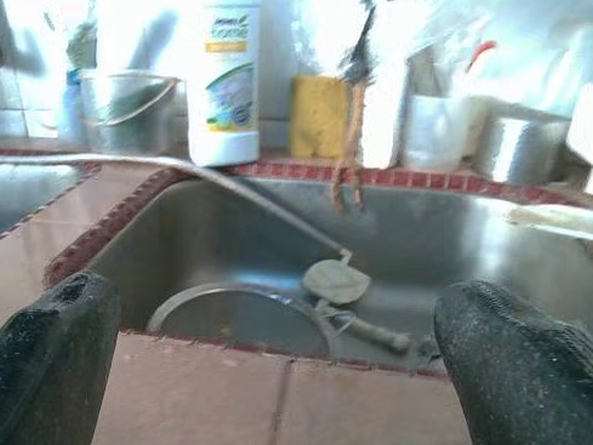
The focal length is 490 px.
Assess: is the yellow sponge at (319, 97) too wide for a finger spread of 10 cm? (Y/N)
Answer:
N
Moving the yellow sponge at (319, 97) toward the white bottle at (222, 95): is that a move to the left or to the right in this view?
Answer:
left
